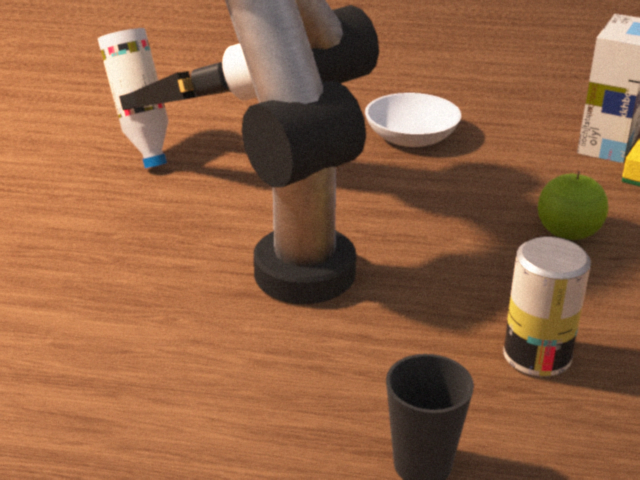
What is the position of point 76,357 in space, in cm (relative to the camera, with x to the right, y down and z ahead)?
(-23.9, 11.5, 90.8)

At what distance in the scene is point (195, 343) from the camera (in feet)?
3.04

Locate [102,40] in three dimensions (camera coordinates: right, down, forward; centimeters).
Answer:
(-27.7, -25.4, 117.9)

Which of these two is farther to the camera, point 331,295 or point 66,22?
point 66,22

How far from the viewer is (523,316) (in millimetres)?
855

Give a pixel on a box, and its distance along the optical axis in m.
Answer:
[613,92], 1.206 m

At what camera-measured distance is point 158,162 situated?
1209 millimetres

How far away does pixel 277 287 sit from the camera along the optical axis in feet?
3.20

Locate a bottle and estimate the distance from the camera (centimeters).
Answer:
(129, 78), 117.6 centimeters

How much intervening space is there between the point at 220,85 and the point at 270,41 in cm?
23.4

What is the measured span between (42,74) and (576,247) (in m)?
0.98

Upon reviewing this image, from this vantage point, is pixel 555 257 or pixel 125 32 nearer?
pixel 555 257

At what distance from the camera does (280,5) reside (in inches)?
34.84

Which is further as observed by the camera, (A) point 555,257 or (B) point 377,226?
(B) point 377,226

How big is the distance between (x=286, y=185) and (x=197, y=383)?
209 millimetres

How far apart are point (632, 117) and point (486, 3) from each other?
2.172 ft

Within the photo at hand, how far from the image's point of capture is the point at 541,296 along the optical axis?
0.83 meters

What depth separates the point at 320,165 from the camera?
909 millimetres

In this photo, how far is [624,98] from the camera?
1.20 m
